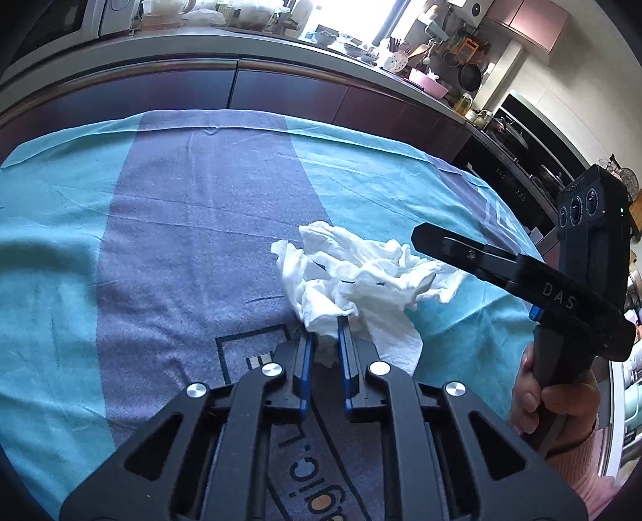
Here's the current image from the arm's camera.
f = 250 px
### Say how far the spot at pixel (232, 398) is from the spot at pixel (327, 294). [inches]
about 2.7 inches

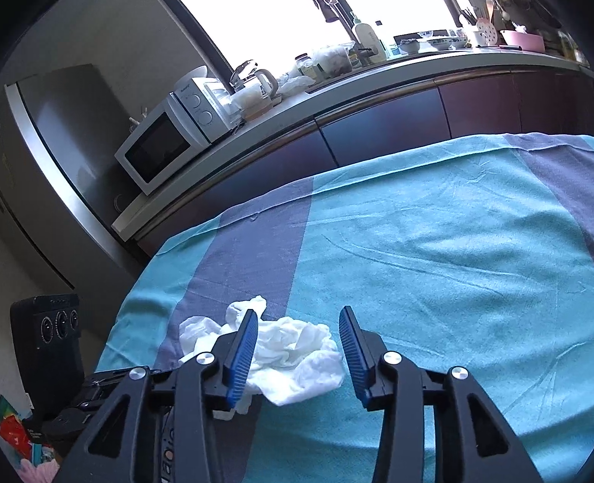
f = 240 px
### Say how far the spot at pixel (238, 417) is from the spot at pixel (206, 251). [inches]
about 9.9 inches

